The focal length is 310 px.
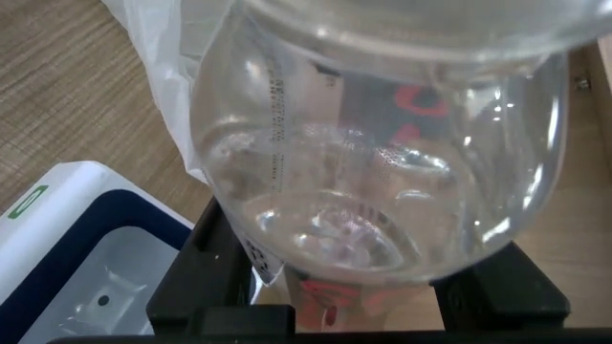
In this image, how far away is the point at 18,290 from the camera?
133mm

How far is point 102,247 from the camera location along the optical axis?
6.42 inches

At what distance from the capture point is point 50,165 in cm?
18.1

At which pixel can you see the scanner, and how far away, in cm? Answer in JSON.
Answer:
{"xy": [76, 248], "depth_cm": 15.2}

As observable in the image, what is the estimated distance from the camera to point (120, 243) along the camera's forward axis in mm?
170

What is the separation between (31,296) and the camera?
0.137 m

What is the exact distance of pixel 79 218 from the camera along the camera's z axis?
152 millimetres

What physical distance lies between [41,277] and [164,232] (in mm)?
59

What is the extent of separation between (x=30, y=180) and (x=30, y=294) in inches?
2.79

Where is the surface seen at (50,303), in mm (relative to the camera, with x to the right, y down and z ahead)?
(-119, 62, 144)

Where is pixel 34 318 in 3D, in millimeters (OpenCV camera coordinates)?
(-121, 66, 140)

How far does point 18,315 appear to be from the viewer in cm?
13.4

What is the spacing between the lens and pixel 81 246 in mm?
154
